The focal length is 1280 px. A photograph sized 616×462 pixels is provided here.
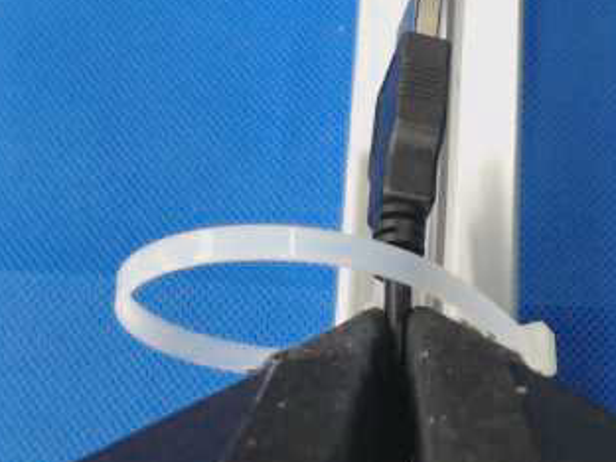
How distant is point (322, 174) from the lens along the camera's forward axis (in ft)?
0.839

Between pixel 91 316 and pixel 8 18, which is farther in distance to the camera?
pixel 8 18

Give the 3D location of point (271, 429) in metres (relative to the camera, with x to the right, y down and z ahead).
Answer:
(-0.003, 0.015, 0.098)

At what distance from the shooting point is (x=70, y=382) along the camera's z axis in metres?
0.239

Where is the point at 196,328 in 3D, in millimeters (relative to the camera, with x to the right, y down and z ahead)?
(-21, 18, 242)

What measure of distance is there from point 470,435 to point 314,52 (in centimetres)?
18.3

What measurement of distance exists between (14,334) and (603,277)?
0.111 m

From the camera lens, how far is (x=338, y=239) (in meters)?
0.159

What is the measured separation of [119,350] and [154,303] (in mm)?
11

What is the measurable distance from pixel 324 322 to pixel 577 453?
15.1 centimetres

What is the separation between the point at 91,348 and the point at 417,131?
0.102m

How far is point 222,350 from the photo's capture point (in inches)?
7.56

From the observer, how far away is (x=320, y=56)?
0.881 ft

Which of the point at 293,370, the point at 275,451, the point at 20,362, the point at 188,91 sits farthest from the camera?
the point at 188,91

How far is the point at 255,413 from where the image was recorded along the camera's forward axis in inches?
4.07

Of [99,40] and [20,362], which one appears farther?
[99,40]

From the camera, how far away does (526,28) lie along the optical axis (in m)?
0.269

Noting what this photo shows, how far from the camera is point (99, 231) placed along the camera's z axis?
25.3 cm

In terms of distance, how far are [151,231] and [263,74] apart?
42 millimetres

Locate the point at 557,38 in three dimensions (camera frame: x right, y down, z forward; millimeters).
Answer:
(52, -40, 267)

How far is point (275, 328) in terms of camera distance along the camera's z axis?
241 millimetres

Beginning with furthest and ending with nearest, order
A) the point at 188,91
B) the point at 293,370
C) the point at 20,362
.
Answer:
1. the point at 188,91
2. the point at 20,362
3. the point at 293,370
